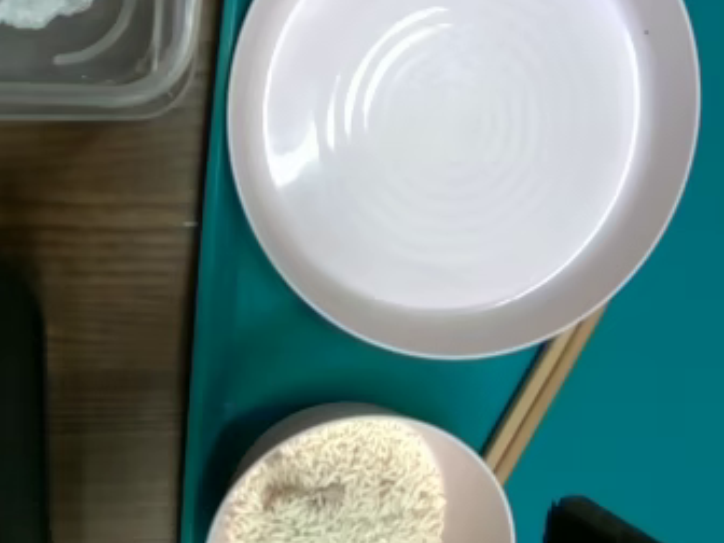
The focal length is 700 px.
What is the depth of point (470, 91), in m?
0.28
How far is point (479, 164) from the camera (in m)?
0.28
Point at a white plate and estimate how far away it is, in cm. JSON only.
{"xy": [466, 80], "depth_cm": 27.6}
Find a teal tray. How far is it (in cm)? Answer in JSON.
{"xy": [699, 416], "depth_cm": 32.5}
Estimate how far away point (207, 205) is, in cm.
26.6
